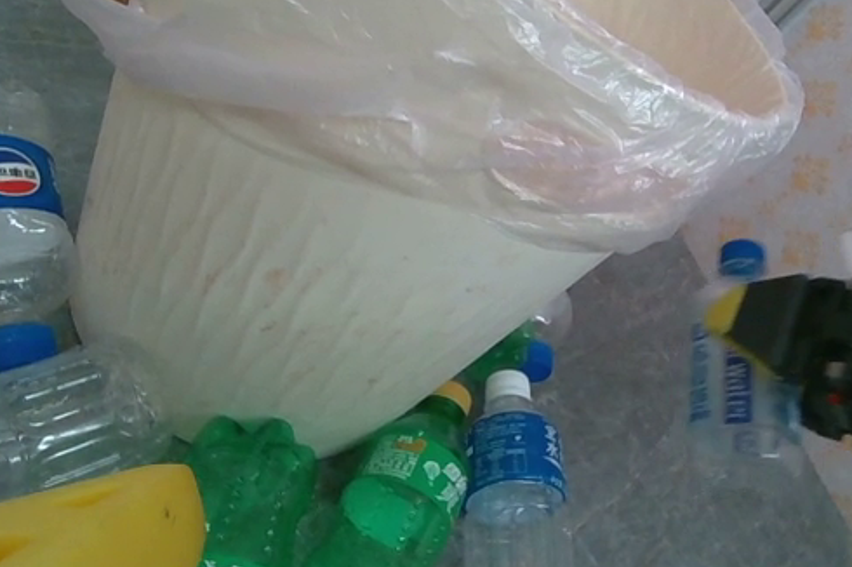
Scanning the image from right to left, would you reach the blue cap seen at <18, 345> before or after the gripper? After.
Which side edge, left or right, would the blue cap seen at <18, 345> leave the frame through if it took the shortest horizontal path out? Left.
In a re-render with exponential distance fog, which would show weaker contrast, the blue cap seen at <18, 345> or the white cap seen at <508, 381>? The white cap.
